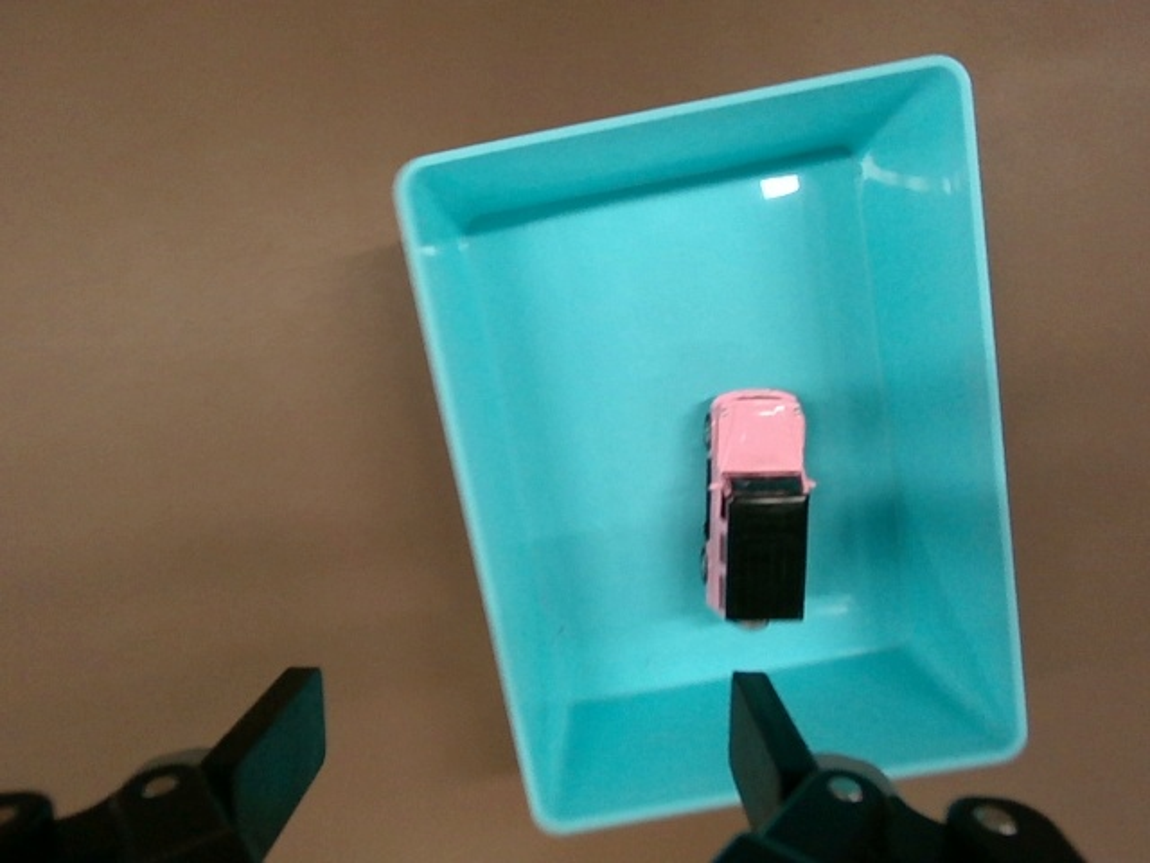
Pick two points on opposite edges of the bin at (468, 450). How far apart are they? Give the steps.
True span ≈ 23.4 cm
Edge pixels: (462, 505), (999, 403)
Span in pixels = √((999 − 462)² + (505 − 403)²) = 547 px
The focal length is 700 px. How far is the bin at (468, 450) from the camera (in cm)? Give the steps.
Depth = focal length × true span / span in pixels = 700 × 23.4 / 547 = 29.9 cm
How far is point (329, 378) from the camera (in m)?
0.39
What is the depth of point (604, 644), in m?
0.42
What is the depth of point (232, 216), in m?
0.38
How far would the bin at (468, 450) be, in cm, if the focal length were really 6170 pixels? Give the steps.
Depth = focal length × true span / span in pixels = 6170 × 23.4 / 547 = 263.9 cm
